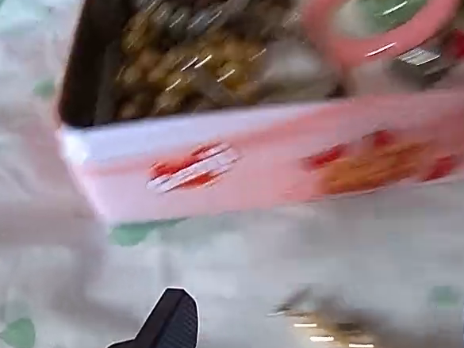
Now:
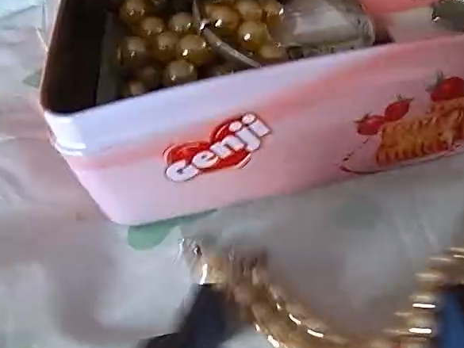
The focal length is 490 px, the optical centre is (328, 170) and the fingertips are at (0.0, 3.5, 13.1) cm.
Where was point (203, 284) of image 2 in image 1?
[169, 288]
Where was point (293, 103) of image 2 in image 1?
[257, 138]
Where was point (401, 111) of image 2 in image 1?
[345, 153]
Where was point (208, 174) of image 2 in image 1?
[183, 189]
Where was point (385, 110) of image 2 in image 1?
[331, 151]
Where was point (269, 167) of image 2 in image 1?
[233, 188]
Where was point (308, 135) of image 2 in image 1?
[266, 166]
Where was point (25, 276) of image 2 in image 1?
[26, 257]
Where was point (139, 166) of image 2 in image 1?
[128, 177]
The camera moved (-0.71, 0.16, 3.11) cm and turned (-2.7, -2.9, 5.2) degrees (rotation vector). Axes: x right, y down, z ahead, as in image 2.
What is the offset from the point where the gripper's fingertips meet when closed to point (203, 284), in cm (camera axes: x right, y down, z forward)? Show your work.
Match in image 1: (169, 288)
Lens distortion: too large to triangulate
Estimated depth: about 11.5 cm
Right of the camera: about -3.1 cm
Down from the camera: about 2.8 cm
From the fingertips = (right, down, depth) - fingertips = (-3.1, 2.8, 11.5) - (0.0, 3.5, 13.1) = (-3.1, -0.7, -1.6) cm
Would the fingertips close on that exact spot? maybe
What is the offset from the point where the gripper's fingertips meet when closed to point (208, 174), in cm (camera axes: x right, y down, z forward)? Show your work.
Match in image 1: (183, 189)
Lens distortion: small
Without the rotation = (183, 189) rotated by (2.7, 2.9, -5.2) degrees = (211, 178)
Shift in y = 178 - 174 = 4 px, too small to triangulate
Estimated depth: about 12.7 cm
Right of the camera = (x - centre x) * depth / focal length = (208 - 328) * 12.7 / 490 = -3.1 cm
Down from the camera = (y - centre y) * depth / focal length = (174 - 170) * 12.7 / 490 = 0.1 cm
From the fingertips = (right, down, depth) - fingertips = (-3.1, 0.1, 12.7) - (0.0, 3.5, 13.1) = (-3.1, -3.4, -0.4) cm
Would the fingertips close on that exact spot? no
